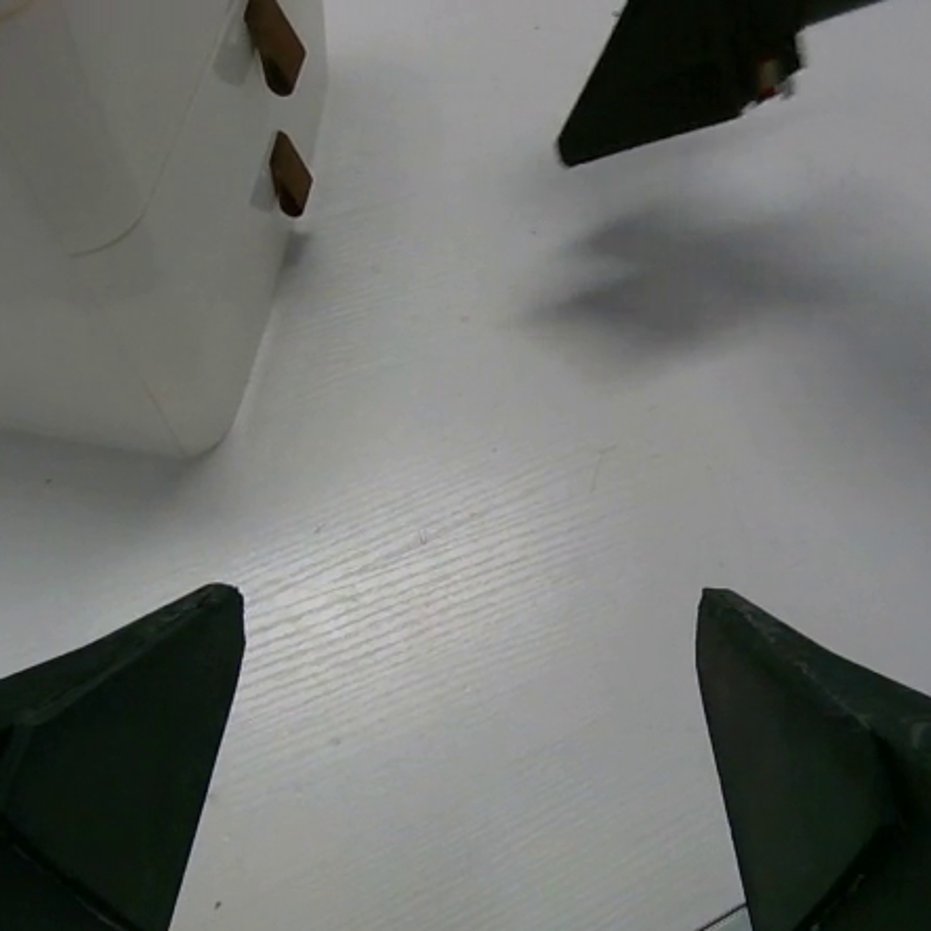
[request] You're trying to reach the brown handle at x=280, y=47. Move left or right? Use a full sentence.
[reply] In the photo, the brown handle at x=280, y=47 is found to the left of the gripper.
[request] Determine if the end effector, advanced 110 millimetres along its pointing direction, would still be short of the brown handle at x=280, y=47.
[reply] yes
